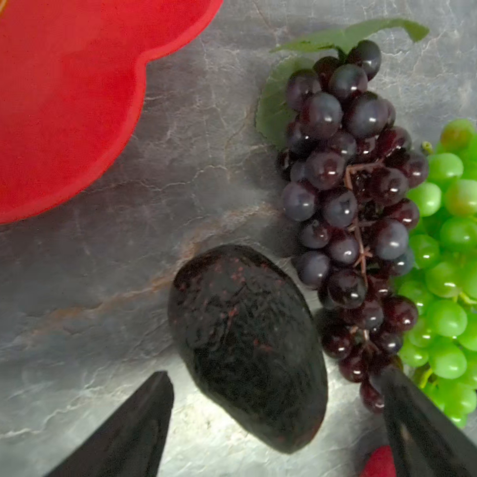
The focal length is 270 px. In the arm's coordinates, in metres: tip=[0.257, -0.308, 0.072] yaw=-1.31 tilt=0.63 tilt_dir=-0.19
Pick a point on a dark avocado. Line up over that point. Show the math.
Dark avocado: pixel (247, 347)
Where the gripper would land: (267, 390)
Gap right in the picture: about -0.008 m
Gap up in the picture: about 0.014 m
Picture right, in the arm's axes = (cos(yaw), sin(yaw)) = (cos(-1.31), sin(-1.31)) = (0.258, -0.966)
Picture up, in the arm's axes = (-sin(yaw), cos(yaw)) = (0.966, 0.258)
Move = gap right * picture right + gap up * picture up = -0.008 * (0.258, -0.966) + 0.014 * (0.966, 0.258) = (0.011, 0.011) m
New position = tip + move = (0.257, -0.308) + (0.011, 0.011) = (0.268, -0.297) m
Length of the move = sqrt(0.011^2 + 0.011^2) = 0.016 m
Lined up already (within 0.02 m)? 0.016 < 0.02, so yes
